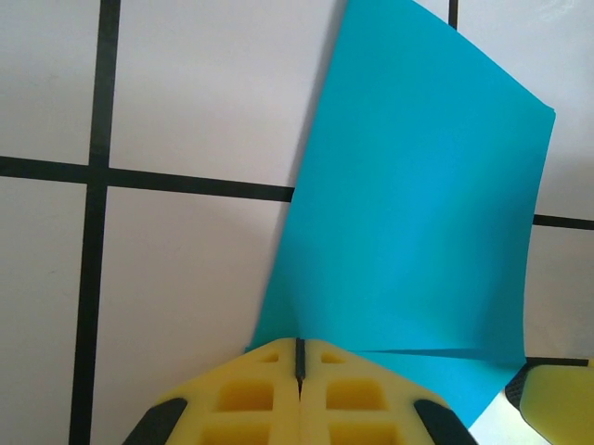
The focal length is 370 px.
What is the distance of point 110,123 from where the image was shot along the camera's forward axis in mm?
80

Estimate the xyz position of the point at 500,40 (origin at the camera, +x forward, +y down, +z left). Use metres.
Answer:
(0.130, -0.066, -0.073)

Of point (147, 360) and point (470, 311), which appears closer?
point (147, 360)

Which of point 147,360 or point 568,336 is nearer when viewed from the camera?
point 147,360

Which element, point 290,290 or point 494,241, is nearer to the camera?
point 290,290

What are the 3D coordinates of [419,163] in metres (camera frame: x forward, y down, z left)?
(0.114, -0.019, -0.038)

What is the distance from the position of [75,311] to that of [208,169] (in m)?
0.043

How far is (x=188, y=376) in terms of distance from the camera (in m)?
0.086

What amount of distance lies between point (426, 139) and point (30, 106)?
104 millimetres

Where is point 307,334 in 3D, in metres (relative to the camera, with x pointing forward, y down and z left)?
(0.098, 0.029, -0.003)

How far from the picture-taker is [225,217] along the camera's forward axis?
9.0 cm

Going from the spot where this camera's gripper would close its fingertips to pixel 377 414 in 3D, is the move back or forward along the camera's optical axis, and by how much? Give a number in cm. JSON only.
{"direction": "back", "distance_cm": 3.4}

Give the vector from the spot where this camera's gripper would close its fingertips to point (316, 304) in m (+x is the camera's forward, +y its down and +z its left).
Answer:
(0.006, -0.013, -0.004)

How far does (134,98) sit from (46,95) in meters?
0.017

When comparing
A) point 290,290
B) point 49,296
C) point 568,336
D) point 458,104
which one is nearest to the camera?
point 49,296

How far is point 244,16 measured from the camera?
0.092m

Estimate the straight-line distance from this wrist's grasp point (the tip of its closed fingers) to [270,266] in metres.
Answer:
0.025

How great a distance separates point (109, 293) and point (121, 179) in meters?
0.025

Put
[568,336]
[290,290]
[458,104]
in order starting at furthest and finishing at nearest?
[568,336] → [458,104] → [290,290]

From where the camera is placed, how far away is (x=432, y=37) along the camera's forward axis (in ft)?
0.382

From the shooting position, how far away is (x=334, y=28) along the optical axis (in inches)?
4.05

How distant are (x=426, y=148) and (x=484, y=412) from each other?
0.092m

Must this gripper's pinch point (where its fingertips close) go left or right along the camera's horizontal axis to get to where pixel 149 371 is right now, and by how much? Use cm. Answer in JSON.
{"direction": "left", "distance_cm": 3.5}

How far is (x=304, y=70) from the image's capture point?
9.9 centimetres

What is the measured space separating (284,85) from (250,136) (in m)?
0.017

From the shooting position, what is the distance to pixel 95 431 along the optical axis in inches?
3.09

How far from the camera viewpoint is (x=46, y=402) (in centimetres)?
7.5
